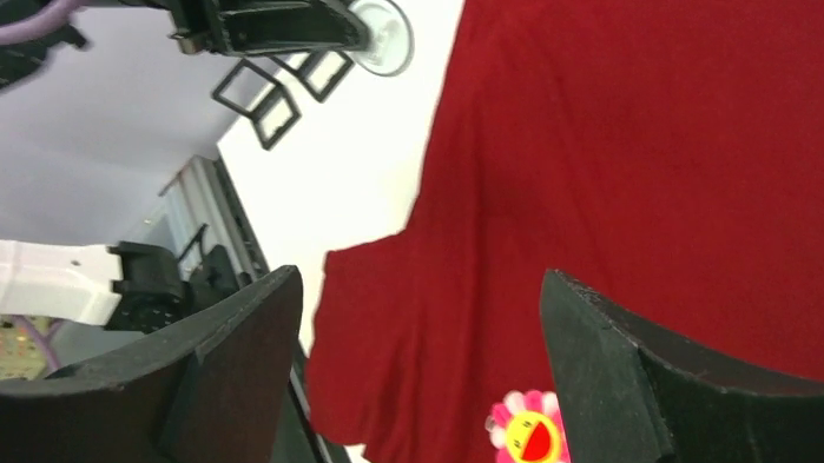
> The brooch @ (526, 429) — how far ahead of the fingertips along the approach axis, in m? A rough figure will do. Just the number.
0.04
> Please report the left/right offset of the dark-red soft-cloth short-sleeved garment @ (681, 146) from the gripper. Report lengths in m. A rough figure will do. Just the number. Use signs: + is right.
0.20
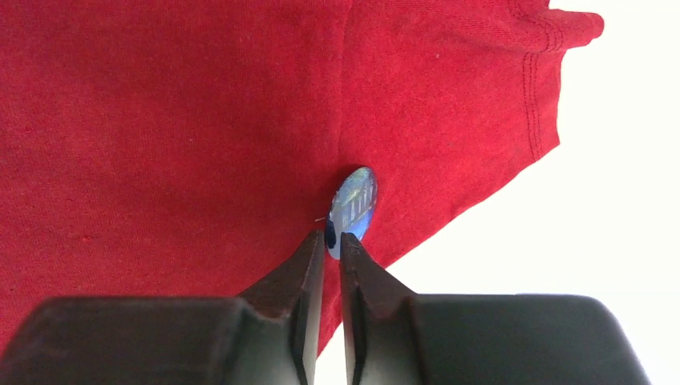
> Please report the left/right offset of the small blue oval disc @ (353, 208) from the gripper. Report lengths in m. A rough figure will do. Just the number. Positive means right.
0.01
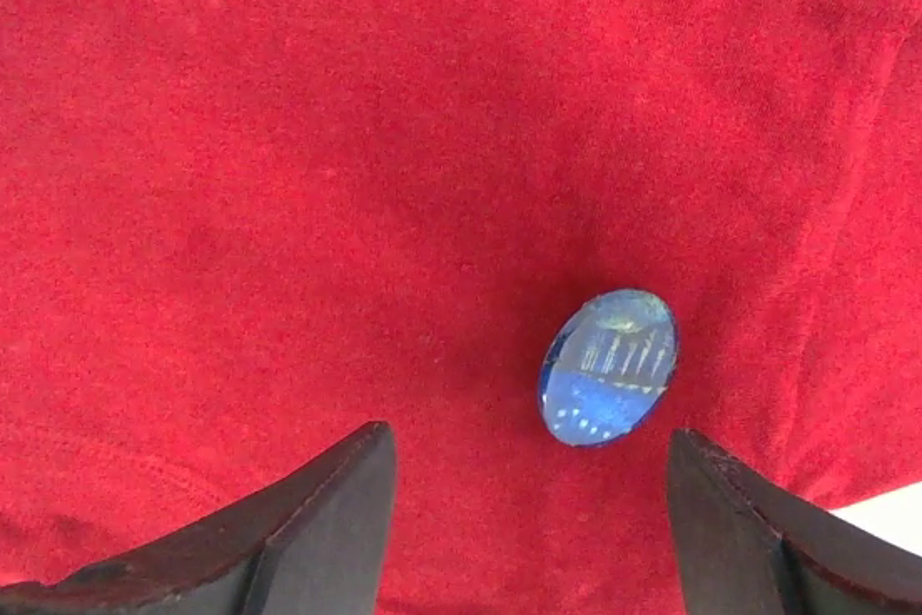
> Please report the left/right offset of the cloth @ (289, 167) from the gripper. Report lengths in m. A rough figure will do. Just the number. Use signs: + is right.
-0.05
